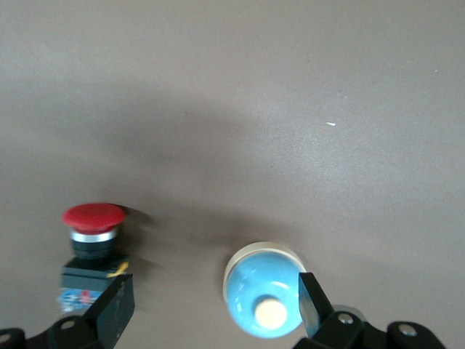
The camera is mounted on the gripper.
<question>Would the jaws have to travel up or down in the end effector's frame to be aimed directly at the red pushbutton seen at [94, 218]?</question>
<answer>It's up in the gripper's frame.</answer>
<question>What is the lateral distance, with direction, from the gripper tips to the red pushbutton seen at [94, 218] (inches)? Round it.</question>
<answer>Just about 3 inches to the left.</answer>
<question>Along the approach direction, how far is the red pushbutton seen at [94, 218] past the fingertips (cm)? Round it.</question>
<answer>About 3 centimeters.</answer>
